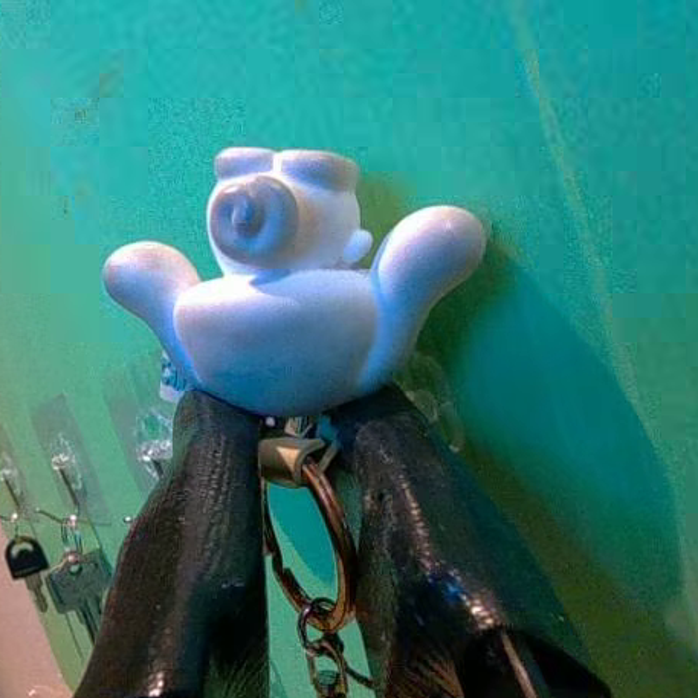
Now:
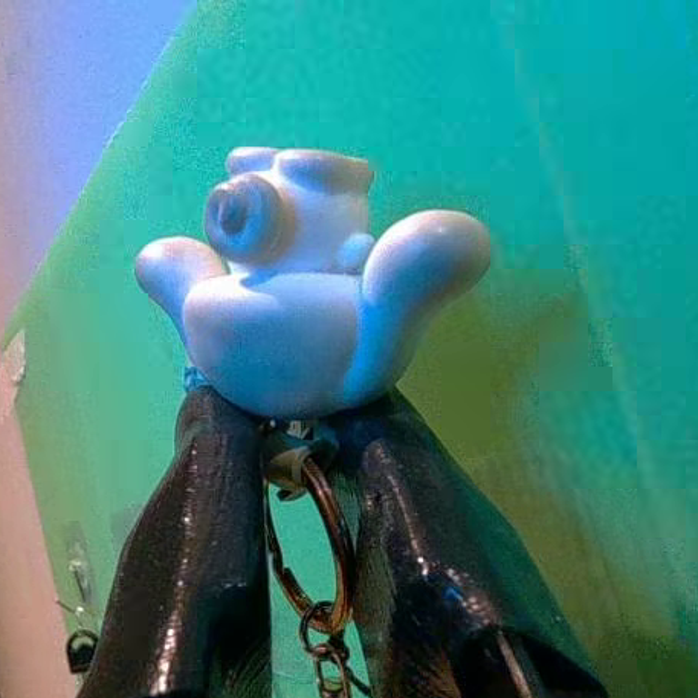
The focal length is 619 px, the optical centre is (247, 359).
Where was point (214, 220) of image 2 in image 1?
moved
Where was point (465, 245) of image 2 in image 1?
moved
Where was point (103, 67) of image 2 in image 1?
out of view
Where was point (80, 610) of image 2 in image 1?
[15, 516]
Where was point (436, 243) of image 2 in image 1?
moved
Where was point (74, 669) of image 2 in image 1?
[15, 576]
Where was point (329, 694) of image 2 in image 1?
on the gripper
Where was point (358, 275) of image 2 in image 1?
moved
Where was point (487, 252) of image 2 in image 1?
moved
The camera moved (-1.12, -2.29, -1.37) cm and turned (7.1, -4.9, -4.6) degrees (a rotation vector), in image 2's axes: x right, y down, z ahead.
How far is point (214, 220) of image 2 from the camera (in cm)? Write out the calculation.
Match in image 1: it moved, so can't triangulate
Depth ≈ 8.5 cm
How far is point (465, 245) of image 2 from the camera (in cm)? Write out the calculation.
Match in image 1: it moved, so can't triangulate
Depth ≈ 7.5 cm
